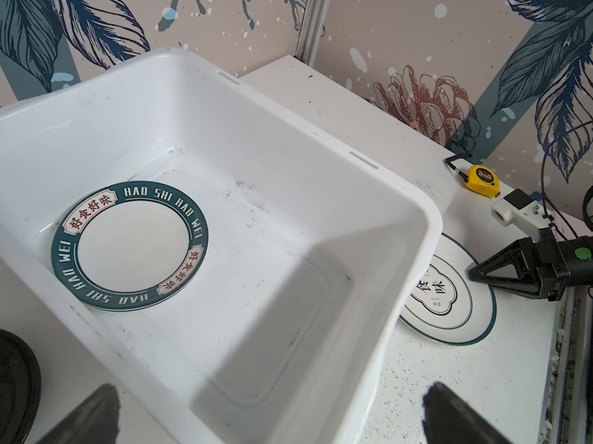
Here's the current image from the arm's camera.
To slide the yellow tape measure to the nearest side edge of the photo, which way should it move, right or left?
right
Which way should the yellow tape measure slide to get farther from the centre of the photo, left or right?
right
